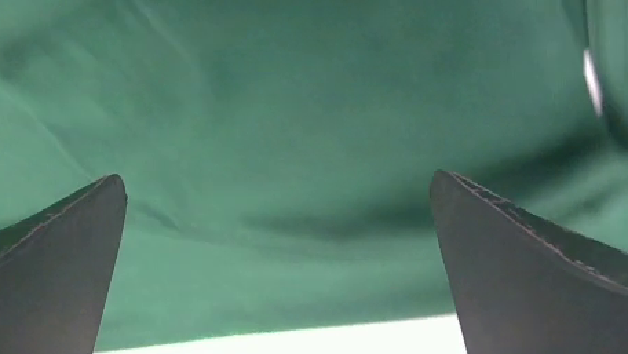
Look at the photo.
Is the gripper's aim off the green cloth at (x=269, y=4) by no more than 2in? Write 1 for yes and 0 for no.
1
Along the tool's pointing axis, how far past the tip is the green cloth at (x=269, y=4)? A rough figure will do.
0.06m
